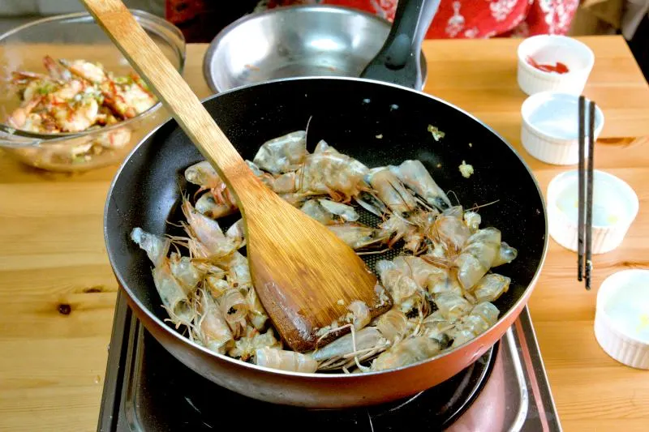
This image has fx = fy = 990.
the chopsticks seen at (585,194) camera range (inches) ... 29.7
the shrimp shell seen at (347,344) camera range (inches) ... 24.7
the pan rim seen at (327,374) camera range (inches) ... 21.2
